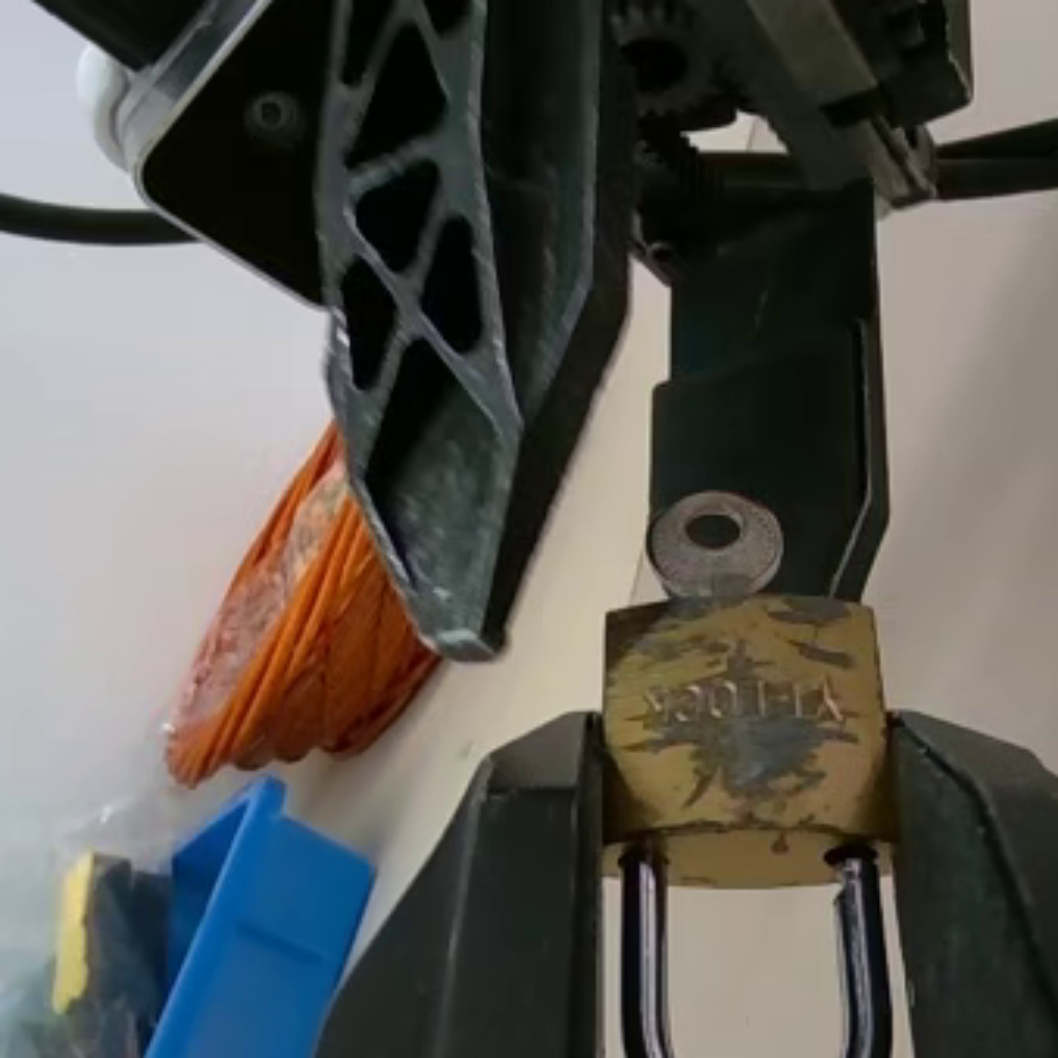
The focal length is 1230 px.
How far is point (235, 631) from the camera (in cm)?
63.8
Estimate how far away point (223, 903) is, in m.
0.436
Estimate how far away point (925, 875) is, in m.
0.086
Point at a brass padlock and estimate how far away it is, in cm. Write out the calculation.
Pixel: (744, 706)
Endpoints: (740, 600), (749, 887)
Span in pixels = √((749 − 740)² + (887 − 600)²) = 287 px
True span ≈ 2.3 cm
Depth = focal length × true span / span in pixels = 1230 × 2.3 / 287 = 9.9 cm
